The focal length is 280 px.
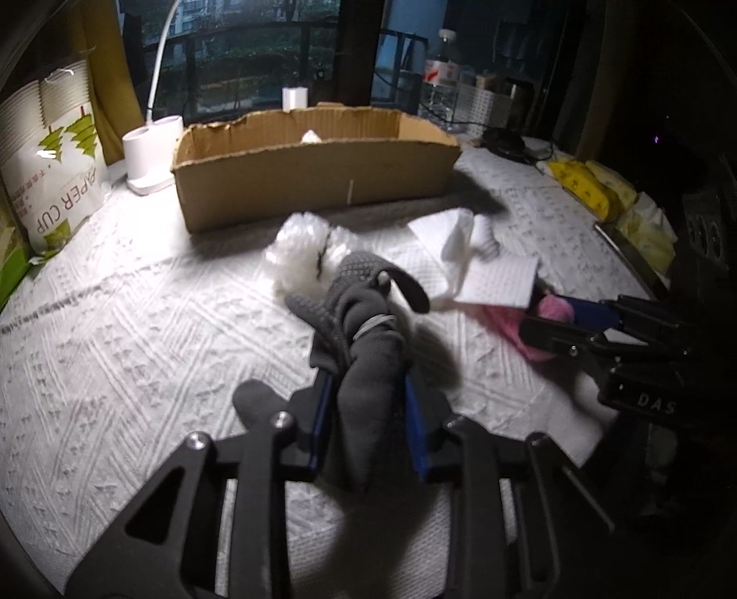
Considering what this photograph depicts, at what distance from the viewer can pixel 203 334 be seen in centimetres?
14.6

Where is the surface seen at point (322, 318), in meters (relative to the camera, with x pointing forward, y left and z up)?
(0.112, 0.018, -0.008)

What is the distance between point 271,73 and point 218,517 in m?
0.686

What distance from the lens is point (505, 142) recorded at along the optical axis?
16.14 inches

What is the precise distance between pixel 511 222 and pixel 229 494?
332mm

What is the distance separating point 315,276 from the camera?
6.13 inches

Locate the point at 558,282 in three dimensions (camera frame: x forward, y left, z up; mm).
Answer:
(217, -177, 13)

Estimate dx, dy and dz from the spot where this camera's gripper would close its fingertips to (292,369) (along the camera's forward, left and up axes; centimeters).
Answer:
(1.1, 3.9, -0.3)

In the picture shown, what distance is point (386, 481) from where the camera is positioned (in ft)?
0.353

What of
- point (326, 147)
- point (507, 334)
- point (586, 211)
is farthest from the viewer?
point (586, 211)

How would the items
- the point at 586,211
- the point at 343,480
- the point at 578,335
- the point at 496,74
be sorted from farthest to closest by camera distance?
the point at 496,74, the point at 586,211, the point at 578,335, the point at 343,480

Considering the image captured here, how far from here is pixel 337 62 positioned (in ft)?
1.469

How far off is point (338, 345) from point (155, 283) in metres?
0.157

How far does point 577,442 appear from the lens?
121 millimetres

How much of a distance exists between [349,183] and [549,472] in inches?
9.31

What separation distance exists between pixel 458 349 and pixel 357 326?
78 mm

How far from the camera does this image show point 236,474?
0.061m

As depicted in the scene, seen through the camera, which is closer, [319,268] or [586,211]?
[319,268]

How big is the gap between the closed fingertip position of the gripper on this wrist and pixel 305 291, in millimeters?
59

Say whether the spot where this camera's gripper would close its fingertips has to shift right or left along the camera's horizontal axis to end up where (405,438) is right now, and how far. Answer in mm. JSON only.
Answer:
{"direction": "right", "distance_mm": 19}

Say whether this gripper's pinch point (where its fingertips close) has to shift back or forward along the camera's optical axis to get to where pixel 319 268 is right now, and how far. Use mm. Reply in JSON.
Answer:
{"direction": "forward", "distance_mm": 24}

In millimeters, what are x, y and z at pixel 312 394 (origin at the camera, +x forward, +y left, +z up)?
(93, 19, -34)

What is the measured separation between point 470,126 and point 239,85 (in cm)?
51.3

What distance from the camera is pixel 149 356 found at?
0.129 m

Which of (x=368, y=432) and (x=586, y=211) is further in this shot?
(x=586, y=211)

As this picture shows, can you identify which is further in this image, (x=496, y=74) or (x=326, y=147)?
(x=496, y=74)

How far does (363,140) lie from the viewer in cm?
19.5
